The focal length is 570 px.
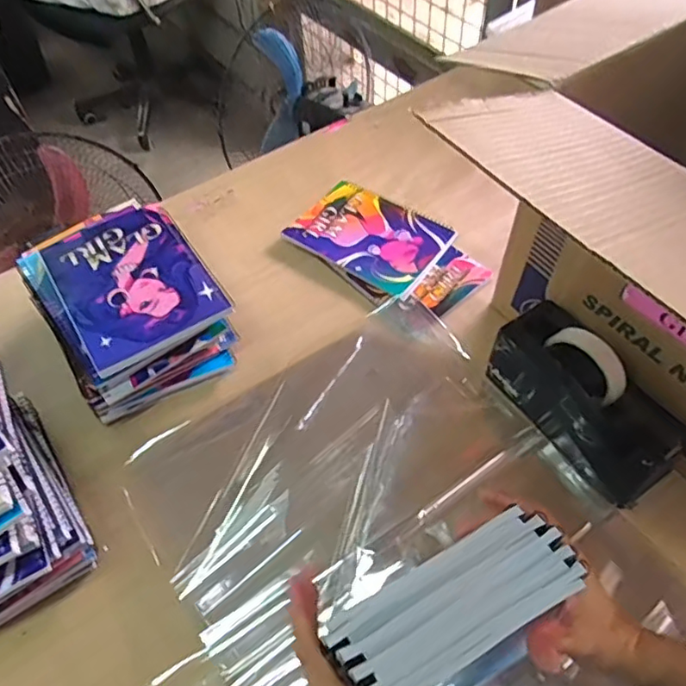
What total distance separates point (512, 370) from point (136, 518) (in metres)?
0.430

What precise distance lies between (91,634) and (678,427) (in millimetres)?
602

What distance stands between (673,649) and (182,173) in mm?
2418

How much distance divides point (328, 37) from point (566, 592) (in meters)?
2.015

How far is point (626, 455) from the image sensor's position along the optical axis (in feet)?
1.829

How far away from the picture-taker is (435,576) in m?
0.358

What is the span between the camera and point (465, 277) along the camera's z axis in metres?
0.783

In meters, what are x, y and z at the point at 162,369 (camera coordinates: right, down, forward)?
(-0.194, 0.028, 0.615)

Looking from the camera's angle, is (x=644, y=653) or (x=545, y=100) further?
(x=545, y=100)

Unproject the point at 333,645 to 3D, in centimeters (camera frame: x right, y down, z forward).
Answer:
(-0.6, 17.9, 34.0)

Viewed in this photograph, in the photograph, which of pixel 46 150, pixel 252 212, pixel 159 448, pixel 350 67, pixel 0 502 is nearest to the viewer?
pixel 0 502

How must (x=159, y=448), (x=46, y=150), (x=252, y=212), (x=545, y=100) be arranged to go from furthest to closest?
(x=46, y=150), (x=252, y=212), (x=159, y=448), (x=545, y=100)

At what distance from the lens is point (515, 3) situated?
4.023ft

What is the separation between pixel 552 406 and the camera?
59.7cm

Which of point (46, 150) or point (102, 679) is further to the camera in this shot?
point (46, 150)

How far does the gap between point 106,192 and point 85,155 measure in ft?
0.227

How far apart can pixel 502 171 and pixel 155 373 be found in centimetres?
41.3

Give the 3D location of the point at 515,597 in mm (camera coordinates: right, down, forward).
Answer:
(107, 157, 353)

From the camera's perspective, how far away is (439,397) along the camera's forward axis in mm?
686

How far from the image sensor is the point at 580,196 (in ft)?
1.239

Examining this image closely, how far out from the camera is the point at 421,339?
27.94 inches

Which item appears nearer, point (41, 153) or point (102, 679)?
point (102, 679)

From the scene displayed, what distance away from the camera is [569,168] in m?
0.405
